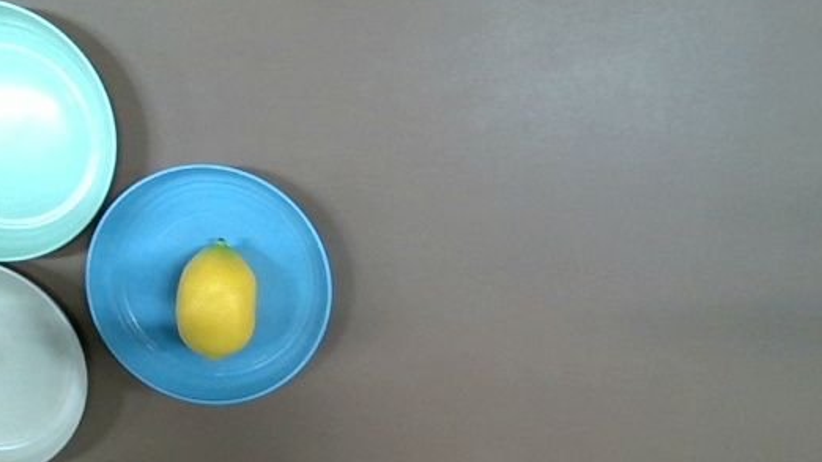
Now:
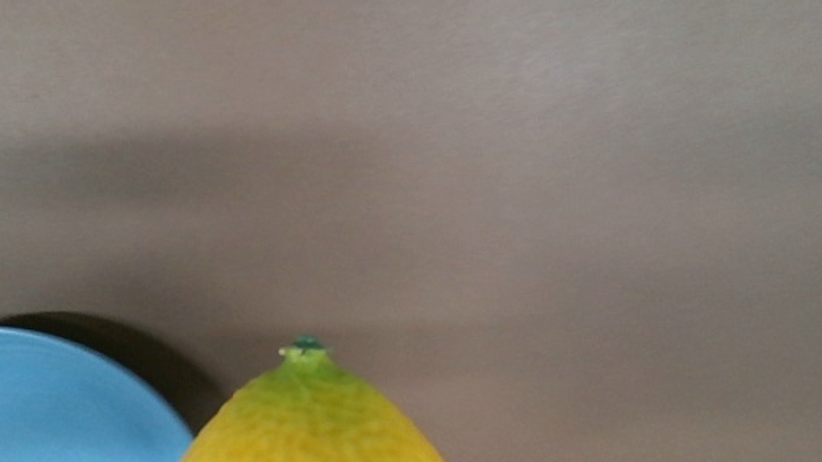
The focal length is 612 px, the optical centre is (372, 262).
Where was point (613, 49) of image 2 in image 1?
[562, 21]
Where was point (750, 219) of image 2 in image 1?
[644, 121]
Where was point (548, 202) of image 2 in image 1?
[526, 108]
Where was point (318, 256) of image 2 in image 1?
[394, 136]
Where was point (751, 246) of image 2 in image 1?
[646, 137]
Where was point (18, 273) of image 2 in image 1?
[222, 143]
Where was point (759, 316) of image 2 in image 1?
[652, 180]
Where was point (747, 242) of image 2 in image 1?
[643, 134]
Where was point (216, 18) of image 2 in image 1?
[344, 0]
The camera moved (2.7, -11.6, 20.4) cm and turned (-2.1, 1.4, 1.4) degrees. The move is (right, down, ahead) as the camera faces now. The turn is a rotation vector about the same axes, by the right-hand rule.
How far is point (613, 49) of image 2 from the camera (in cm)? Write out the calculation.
In image 1: (562, 21)
Lens distortion: small
Corrected for the turn = (562, 21) rotated by (2.1, -1.4, -1.4) degrees = (542, -8)
Parallax in x = 542 − 613 = -71 px
Pixels from centre = 542 − 372 = 170 px
Depth = (focal length × move right − pixels from centre × move ahead) ÷ parallax = (612 × 2.7 − 170 × 20.4) ÷ (-71) = (1652.4 − 3468) ÷ (-71) = -1815.6 ÷ (-71) = 25.6 cm
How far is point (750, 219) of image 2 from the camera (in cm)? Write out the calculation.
In image 1: (644, 121)
Lens distortion: small
Corrected for the turn = (644, 121) rotated by (2.1, -1.4, -1.4) degrees = (625, 92)
Parallax in y = 92 − 219 = -127 px
Pixels from centre = 92 − 262 = -170 px
Depth = (focal length × move down − pixels from centre × move ahead) ÷ parallax = (612 × (-11.6) − (-170) × 20.4) ÷ (-127) = (-7099.2 − (-3468)) ÷ (-127) = -3631.2 ÷ (-127) = 28.6 cm
